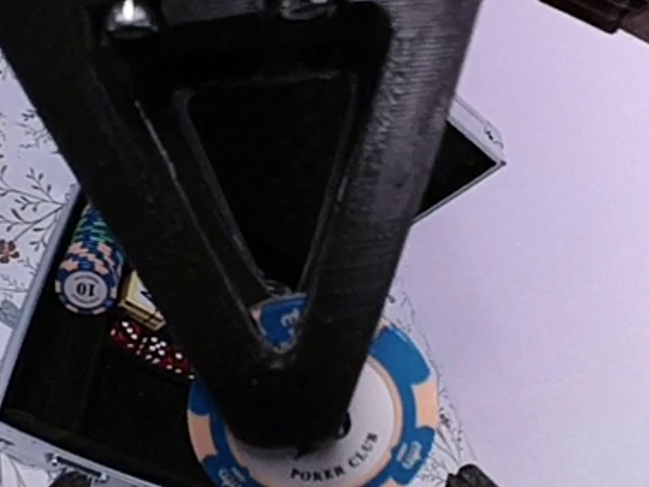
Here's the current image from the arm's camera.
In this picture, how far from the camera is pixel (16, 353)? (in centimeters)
28.0 cm.
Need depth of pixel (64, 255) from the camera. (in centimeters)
34.8 cm.
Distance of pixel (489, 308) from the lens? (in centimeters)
60.5 cm.
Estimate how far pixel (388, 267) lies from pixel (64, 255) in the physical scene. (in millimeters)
323 mm.
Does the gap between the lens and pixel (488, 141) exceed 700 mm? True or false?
False.
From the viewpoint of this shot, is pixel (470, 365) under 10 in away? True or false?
False.
